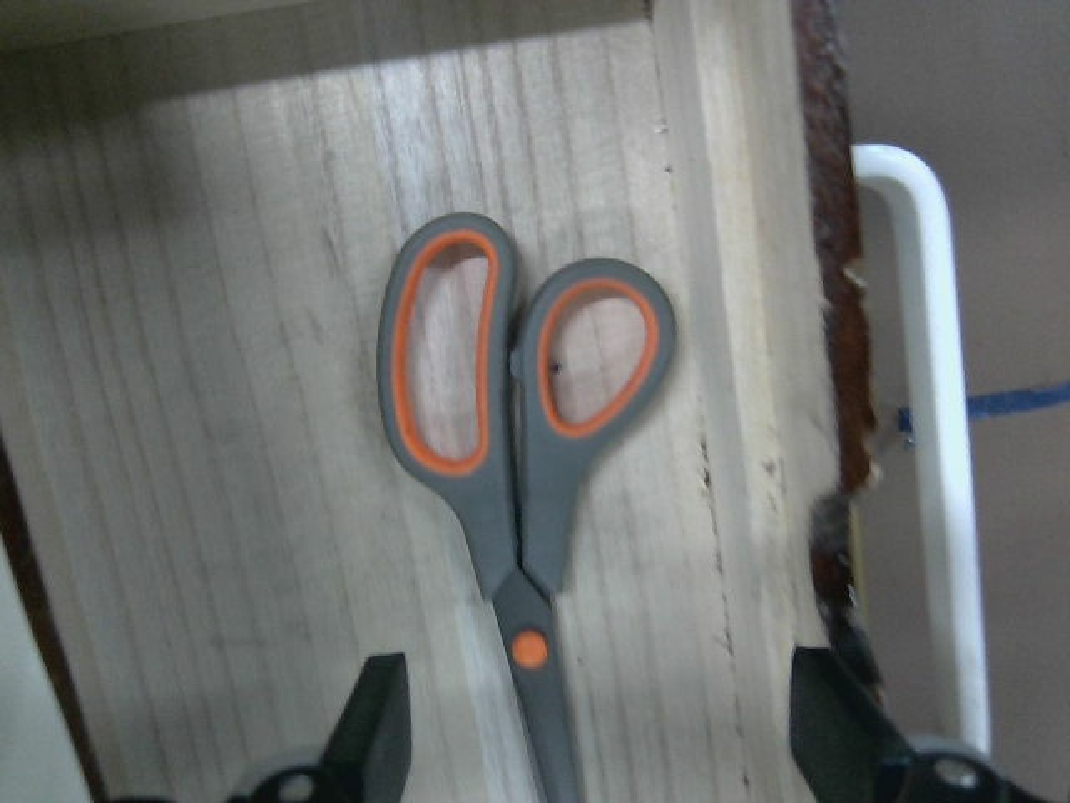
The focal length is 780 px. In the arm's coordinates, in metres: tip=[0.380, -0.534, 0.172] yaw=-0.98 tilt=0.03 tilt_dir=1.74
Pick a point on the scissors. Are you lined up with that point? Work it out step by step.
Scissors: pixel (514, 485)
Where the gripper would land: (586, 581)
Error right in the picture: about -0.019 m
Error up in the picture: about 0.029 m
Picture right, in the arm's axes = (cos(yaw), sin(yaw)) = (cos(-0.98), sin(-0.98)) = (0.557, -0.830)
Picture up, in the arm's axes = (-sin(yaw), cos(yaw)) = (0.830, 0.557)
Move = error right * picture right + error up * picture up = -0.019 * (0.557, -0.830) + 0.029 * (0.830, 0.557) = (0.013, 0.032) m
New position = tip + move = (0.380, -0.534) + (0.013, 0.032) = (0.393, -0.502) m
Length of the move = sqrt(0.013^2 + 0.032^2) = 0.035 m
Lined up (within 0.02 m)? 0.035 >= 0.02, so no
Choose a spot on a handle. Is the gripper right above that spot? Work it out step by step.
Handle: pixel (473, 480)
Where the gripper would land: (586, 581)
Error right in the picture: about -0.029 m
Error up in the picture: about 0.032 m
Picture right, in the arm's axes = (cos(yaw), sin(yaw)) = (cos(-0.98), sin(-0.98)) = (0.557, -0.830)
Picture up, in the arm's axes = (-sin(yaw), cos(yaw)) = (0.830, 0.557)
Move = error right * picture right + error up * picture up = -0.029 * (0.557, -0.830) + 0.032 * (0.830, 0.557) = (0.010, 0.042) m
New position = tip + move = (0.380, -0.534) + (0.010, 0.042) = (0.390, -0.492) m
Length of the move = sqrt(0.010^2 + 0.042^2) = 0.043 m
Lined up (within 0.02 m)? 0.043 >= 0.02, so no
